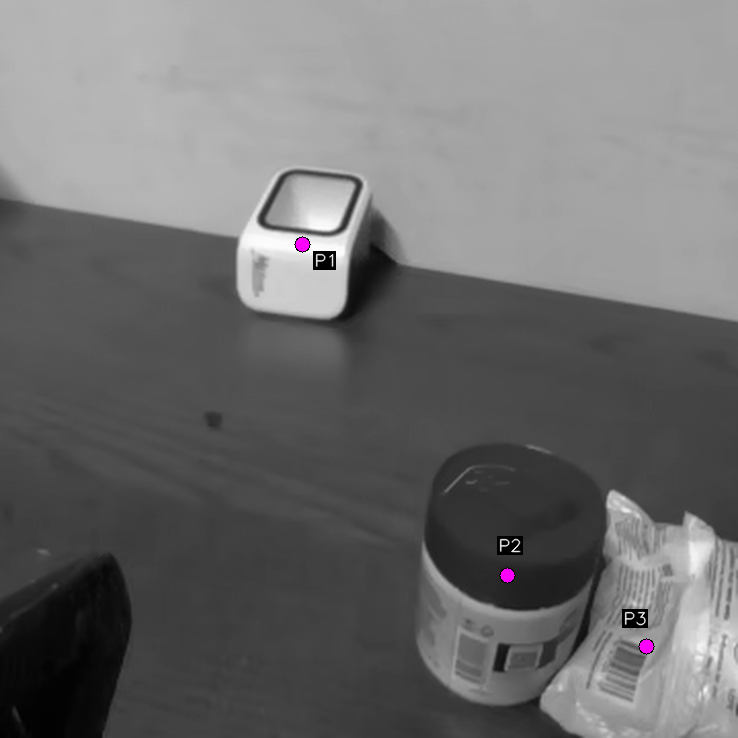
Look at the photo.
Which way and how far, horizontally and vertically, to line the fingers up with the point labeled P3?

2.9 in right and 5.3 in down.

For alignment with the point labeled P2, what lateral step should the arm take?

0.7 in right to line up with the point labeled P2.

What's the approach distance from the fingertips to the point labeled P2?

3.9 in in the pointing direction.

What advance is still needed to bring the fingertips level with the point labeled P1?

16.6 in forward.

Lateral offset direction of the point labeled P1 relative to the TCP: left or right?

Left, I think.

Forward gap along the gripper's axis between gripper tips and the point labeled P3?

Roughly 4.6 in ahead of the tips.

